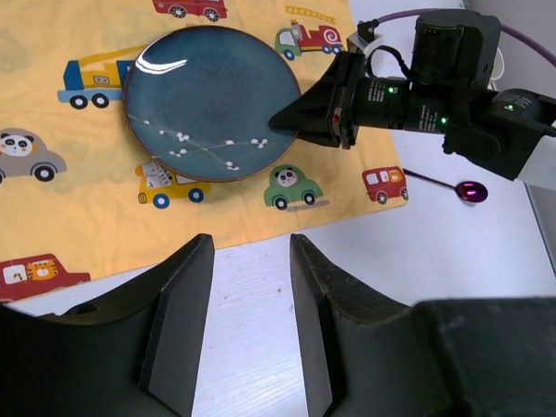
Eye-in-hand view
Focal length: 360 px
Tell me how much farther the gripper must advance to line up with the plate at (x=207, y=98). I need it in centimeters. 31.1 centimeters
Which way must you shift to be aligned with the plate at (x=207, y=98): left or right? Left
